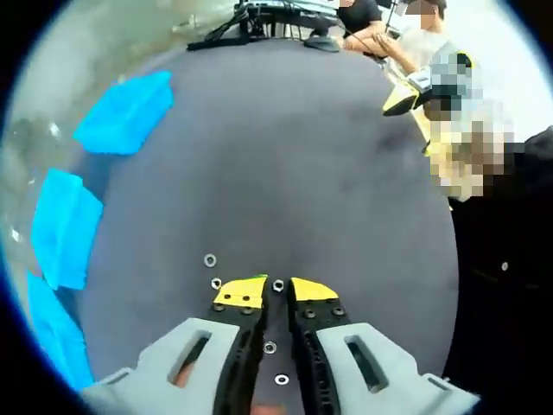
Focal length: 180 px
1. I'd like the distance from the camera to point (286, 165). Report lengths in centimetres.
Close to 16.7 centimetres.
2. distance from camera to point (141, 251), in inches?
Roughly 4.7 inches from the viewpoint.
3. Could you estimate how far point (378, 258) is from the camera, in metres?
About 0.133 metres.
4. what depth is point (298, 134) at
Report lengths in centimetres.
It's 18.7 centimetres away.
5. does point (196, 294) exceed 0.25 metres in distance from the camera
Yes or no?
no
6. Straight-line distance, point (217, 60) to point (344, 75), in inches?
roughly 10.2 inches
